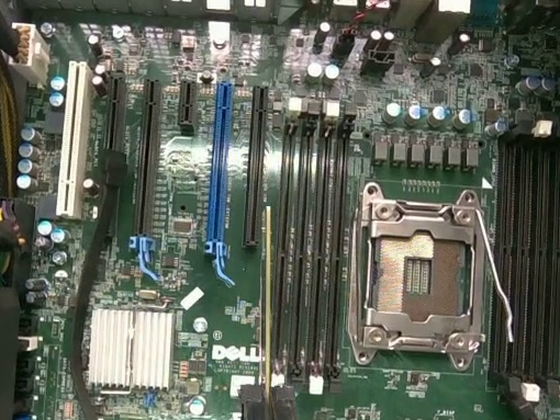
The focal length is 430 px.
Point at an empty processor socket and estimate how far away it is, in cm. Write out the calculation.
Position in the image: (420, 273)
Edge pixels: (414, 351), (422, 203)
Size in the image = √((422 - 414)² + (351 - 203)²) = 148 px
Physical size ≈ 8.3 cm
Distance from the camera = focal length · physical size / size in the image = 430 · 8.3 / 148 = 24.1 cm
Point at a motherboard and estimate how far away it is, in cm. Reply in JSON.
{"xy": [168, 236], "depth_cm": 24.7}
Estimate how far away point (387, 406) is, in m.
0.244
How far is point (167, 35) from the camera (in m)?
0.251
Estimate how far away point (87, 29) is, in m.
0.250
